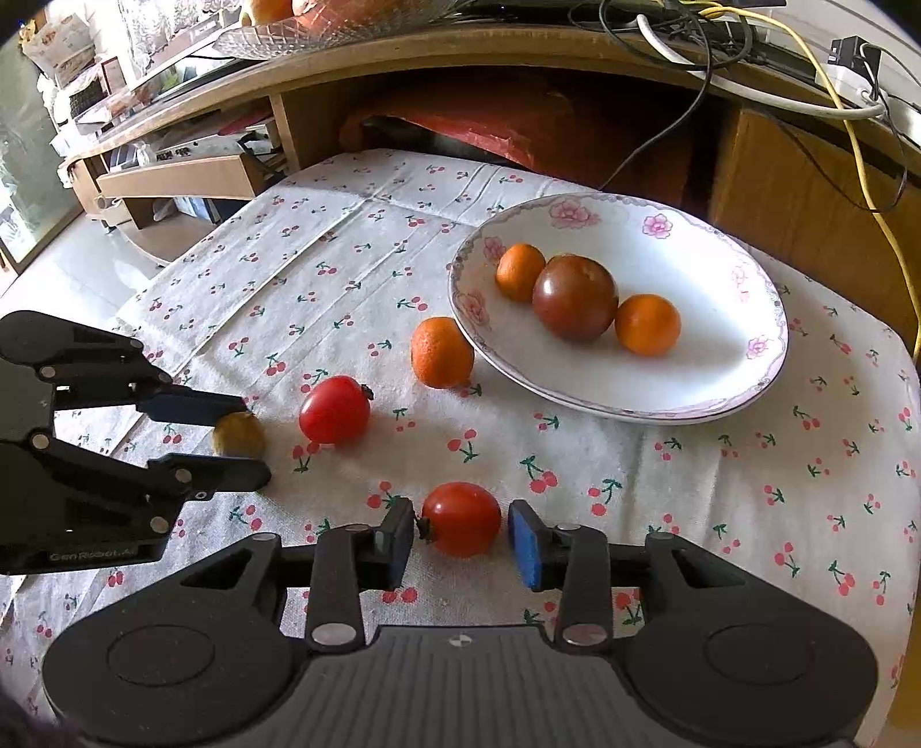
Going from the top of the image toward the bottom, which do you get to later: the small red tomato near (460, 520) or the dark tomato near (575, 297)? The small red tomato.
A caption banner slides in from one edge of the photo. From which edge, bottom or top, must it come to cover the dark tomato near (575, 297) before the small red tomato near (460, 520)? Top.
